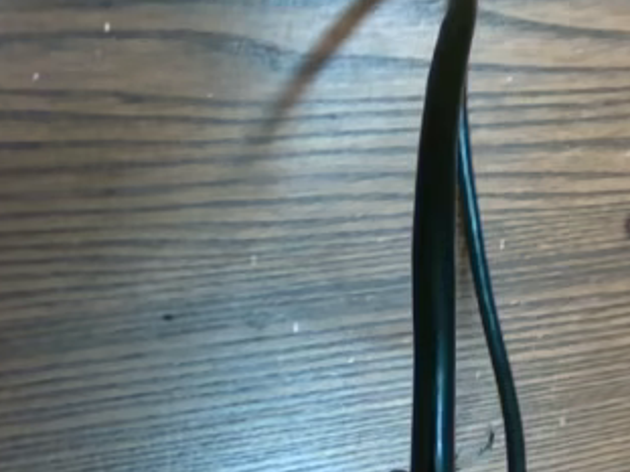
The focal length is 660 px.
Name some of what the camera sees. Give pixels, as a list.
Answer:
- cable [440, 213]

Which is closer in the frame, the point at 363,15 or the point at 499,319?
the point at 363,15

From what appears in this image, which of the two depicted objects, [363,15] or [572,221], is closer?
[363,15]

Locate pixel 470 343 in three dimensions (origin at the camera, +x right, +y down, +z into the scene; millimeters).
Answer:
(48, 33, 198)

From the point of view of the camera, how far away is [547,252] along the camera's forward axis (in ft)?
0.636

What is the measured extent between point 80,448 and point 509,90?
0.502 ft

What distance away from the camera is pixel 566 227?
192 millimetres

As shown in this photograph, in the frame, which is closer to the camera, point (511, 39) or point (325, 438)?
point (511, 39)

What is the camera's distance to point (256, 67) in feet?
0.558

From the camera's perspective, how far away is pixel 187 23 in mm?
166

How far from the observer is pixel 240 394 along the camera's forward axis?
192 millimetres

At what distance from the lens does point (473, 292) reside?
0.193 m

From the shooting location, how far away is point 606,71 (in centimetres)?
18.2

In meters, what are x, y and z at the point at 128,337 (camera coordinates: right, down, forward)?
(-0.048, 0.027, 0.183)

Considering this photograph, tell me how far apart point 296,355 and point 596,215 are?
10.0cm

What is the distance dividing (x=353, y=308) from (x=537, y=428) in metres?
0.080

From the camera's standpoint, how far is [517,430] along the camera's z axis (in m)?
0.205

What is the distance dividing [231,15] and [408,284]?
3.32 inches
